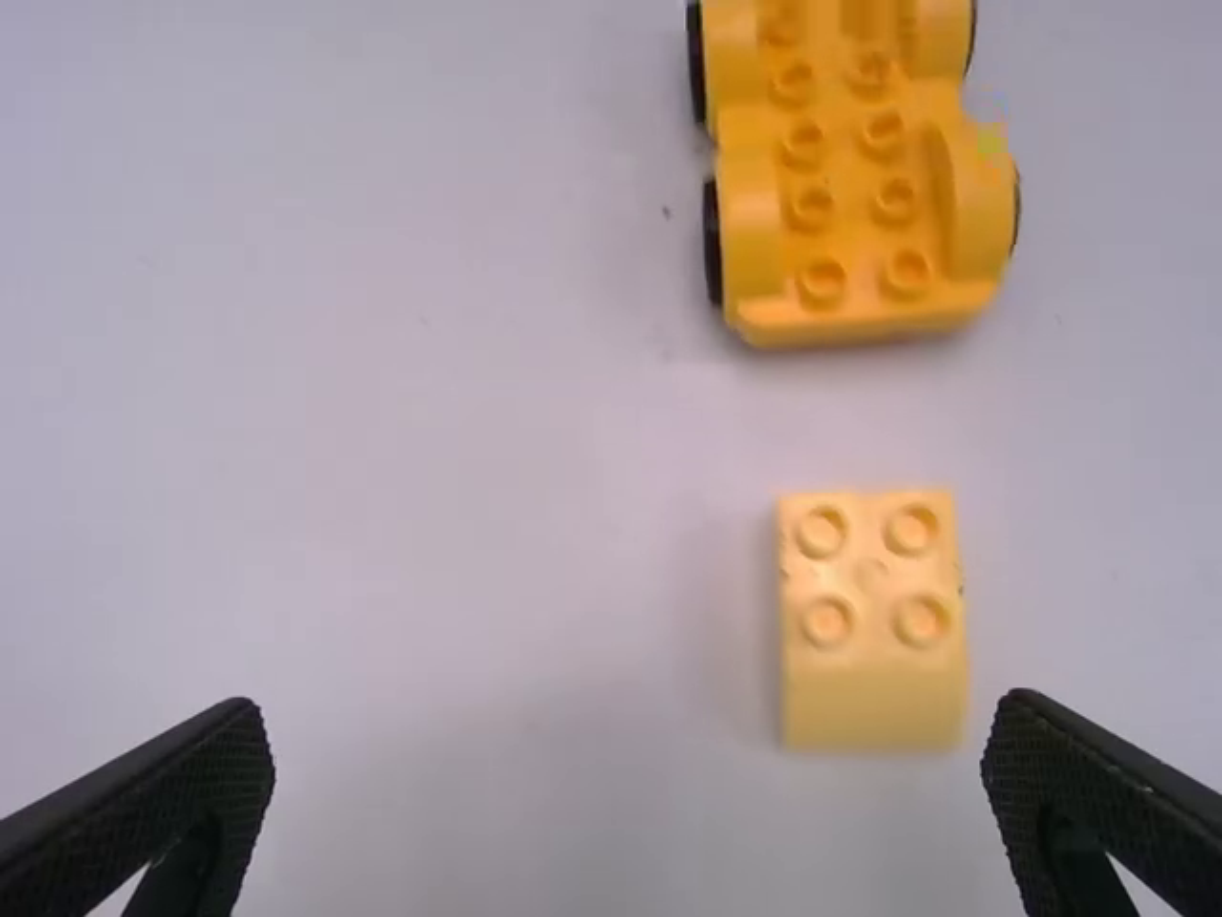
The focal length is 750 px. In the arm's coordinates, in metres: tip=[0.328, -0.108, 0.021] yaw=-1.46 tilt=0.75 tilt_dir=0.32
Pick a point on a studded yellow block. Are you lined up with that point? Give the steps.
Studded yellow block: pixel (871, 581)
Where the gripper would land, going straight down: (685, 714)
Gap right in the picture ≈ 0.036 m
Gap up in the picture ≈ 0.023 m
Picture right, in the arm's axes = (cos(yaw), sin(yaw)) = (cos(-1.46), sin(-1.46)) = (0.111, -0.994)
Picture up, in the arm's axes = (-sin(yaw), cos(yaw)) = (0.994, 0.111)
Move = gap right · picture right + gap up · picture up = 0.036 · (0.111, -0.994) + 0.023 · (0.994, 0.111) = (0.027, -0.033) m
Goal = tip + move = (0.328, -0.108) + (0.027, -0.033) = (0.355, -0.141) m
Distance to move = √(0.027² + (-0.033)²) = 0.043 m
Lined up (within 0.02 m)? 0.043 ≥ 0.02, so no
